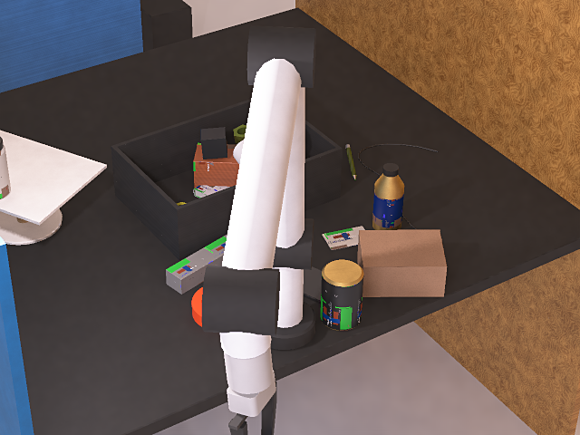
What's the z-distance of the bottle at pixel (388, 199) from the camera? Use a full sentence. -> The camera's distance to the bottle at pixel (388, 199) comes out to 2.5 meters.
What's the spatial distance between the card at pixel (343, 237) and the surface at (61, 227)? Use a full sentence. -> The real-world distance between the card at pixel (343, 237) and the surface at (61, 227) is approximately 0.6 meters.
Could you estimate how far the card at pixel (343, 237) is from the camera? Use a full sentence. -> From the lens, the card at pixel (343, 237) is about 2.6 meters away.
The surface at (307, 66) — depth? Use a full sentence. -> The distance from the camera to the surface at (307, 66) is 1.8 meters.
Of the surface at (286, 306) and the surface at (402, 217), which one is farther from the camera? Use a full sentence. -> Between the surface at (286, 306) and the surface at (402, 217), the one that lies farther from the camera is the surface at (402, 217).
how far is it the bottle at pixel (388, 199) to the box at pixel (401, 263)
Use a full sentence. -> The segment joining the bottle at pixel (388, 199) and the box at pixel (401, 263) has a length of 0.2 meters.
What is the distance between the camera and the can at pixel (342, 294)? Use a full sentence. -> The range from the camera to the can at pixel (342, 294) is 2.3 meters.
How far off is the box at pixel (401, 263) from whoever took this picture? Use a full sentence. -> The distance between the lens and the box at pixel (401, 263) is 2.4 meters.
